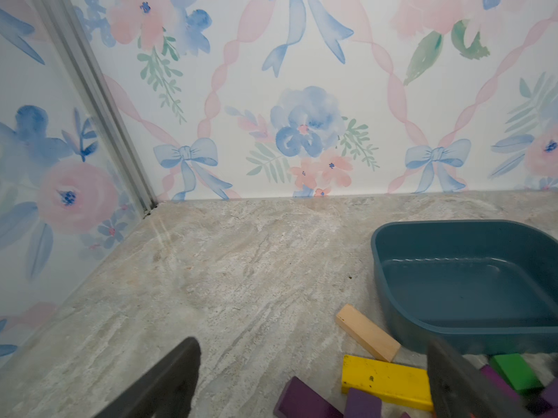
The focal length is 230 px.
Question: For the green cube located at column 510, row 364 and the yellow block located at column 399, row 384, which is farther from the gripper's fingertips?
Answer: The green cube

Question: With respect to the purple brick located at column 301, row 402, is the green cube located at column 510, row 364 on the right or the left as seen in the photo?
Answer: Right

